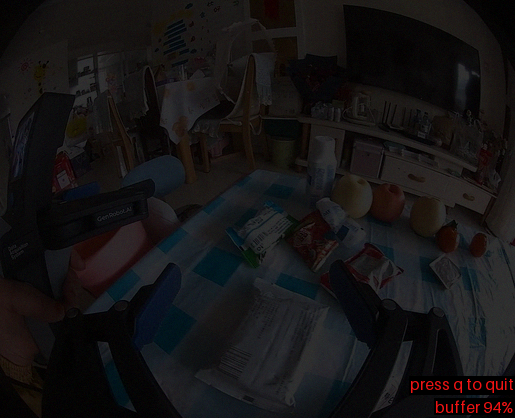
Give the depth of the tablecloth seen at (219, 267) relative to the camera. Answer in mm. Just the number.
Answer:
268
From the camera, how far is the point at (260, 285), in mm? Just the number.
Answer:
233
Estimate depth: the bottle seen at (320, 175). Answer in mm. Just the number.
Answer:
331
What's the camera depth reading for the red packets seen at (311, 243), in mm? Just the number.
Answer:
268
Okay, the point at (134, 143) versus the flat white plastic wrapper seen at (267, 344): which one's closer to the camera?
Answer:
flat white plastic wrapper seen at (267, 344)
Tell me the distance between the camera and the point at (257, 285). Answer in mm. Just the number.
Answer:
234
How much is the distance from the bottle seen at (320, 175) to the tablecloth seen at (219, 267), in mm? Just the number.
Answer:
228
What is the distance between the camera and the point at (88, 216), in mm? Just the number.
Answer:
93
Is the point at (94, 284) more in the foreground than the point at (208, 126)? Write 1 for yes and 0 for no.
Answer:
1
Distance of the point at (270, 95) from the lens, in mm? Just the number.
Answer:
1267
